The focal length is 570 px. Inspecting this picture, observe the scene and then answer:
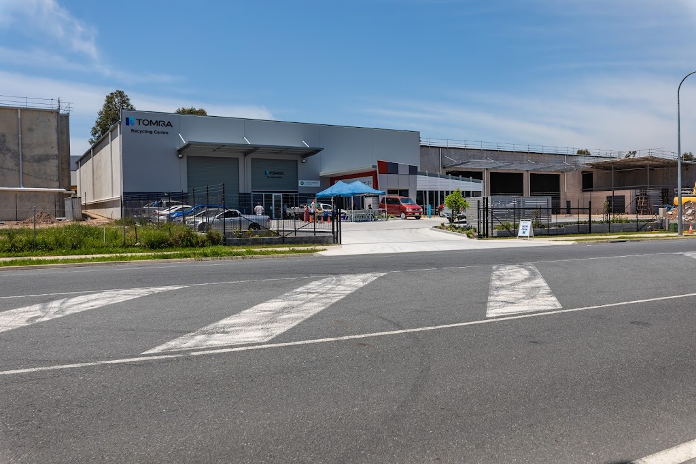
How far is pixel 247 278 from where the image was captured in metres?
13.1

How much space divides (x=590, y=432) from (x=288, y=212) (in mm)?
23937

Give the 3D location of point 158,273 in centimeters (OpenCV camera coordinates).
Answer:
(-480, 105, 1448)

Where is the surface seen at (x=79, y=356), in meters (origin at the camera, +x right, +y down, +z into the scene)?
(-2.94, 1.36, 6.26)

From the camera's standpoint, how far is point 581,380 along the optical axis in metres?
5.48

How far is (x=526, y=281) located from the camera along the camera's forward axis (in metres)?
12.2

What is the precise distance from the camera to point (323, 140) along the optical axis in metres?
55.6

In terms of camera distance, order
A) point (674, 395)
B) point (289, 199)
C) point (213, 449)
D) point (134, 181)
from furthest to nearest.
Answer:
point (134, 181) → point (289, 199) → point (674, 395) → point (213, 449)

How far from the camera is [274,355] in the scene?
6309 millimetres

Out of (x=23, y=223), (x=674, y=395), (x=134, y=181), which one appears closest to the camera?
(x=674, y=395)

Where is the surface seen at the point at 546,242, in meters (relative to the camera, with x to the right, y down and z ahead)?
(9.37, 0.51, 27.02)

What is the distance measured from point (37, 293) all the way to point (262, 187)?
41.9 m

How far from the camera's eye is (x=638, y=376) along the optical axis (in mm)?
5648

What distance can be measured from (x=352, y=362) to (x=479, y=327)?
7.65 feet

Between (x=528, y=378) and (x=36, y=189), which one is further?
(x=36, y=189)

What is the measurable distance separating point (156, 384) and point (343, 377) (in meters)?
1.76

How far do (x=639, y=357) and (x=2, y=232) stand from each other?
80.1 ft

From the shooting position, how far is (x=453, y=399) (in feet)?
16.3

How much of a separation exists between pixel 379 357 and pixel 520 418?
6.54ft

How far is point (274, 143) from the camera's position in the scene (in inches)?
2093

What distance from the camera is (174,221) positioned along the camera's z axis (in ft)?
83.7

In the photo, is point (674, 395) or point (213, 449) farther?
point (674, 395)

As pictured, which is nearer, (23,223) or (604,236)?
(604,236)
